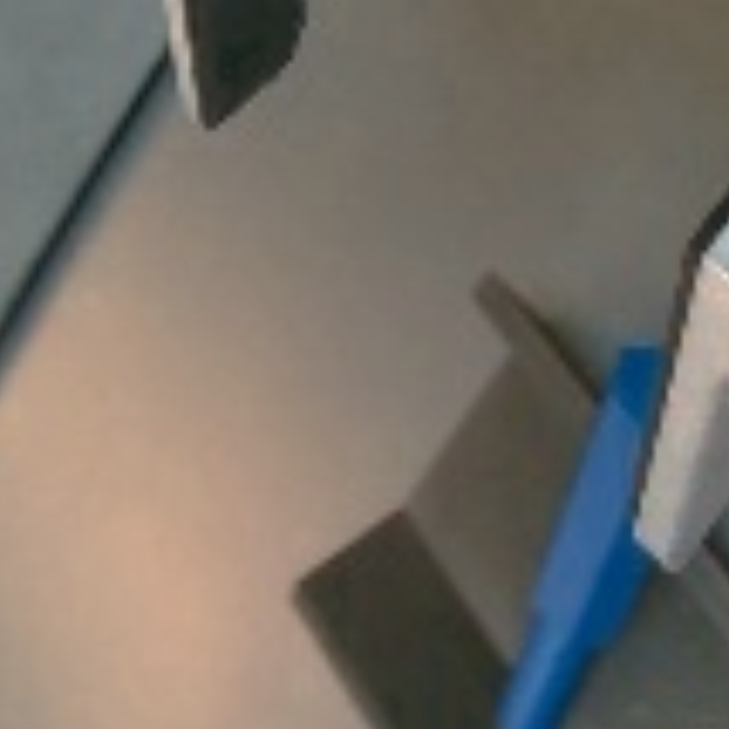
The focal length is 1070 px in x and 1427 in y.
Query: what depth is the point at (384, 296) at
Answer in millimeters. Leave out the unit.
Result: 327
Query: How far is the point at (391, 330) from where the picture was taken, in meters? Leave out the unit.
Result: 0.325
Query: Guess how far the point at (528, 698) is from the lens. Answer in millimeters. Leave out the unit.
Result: 261
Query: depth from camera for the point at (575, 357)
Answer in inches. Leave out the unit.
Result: 11.8
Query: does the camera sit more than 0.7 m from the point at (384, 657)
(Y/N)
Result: N
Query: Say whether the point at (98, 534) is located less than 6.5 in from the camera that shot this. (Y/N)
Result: N
